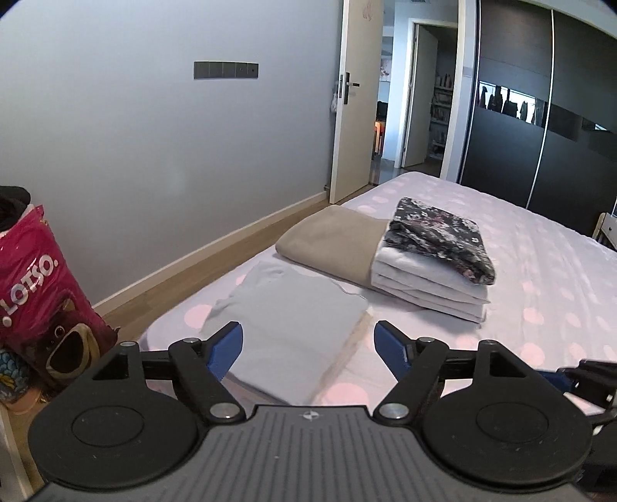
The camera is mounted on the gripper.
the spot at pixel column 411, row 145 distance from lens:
372.3 cm
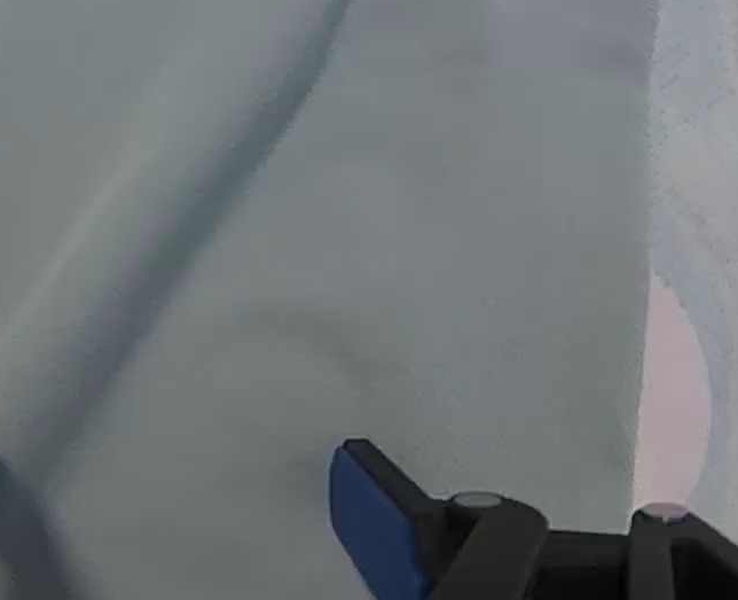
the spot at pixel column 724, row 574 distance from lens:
8.8 cm
